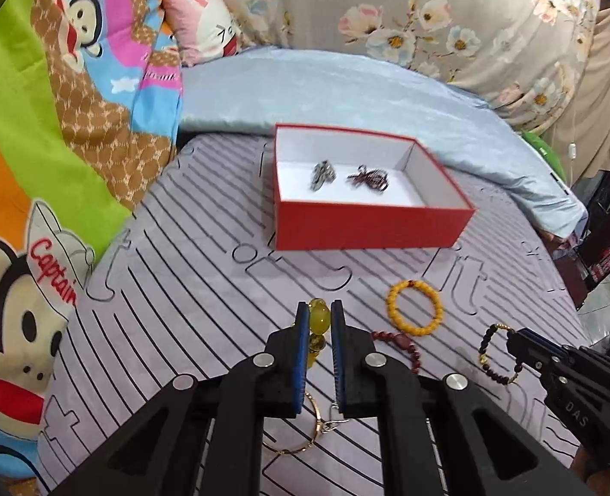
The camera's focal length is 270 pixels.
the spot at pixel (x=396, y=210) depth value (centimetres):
24.2
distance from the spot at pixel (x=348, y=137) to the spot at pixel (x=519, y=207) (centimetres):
49.1
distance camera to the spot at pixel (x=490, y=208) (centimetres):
38.8
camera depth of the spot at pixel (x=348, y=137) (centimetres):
36.1
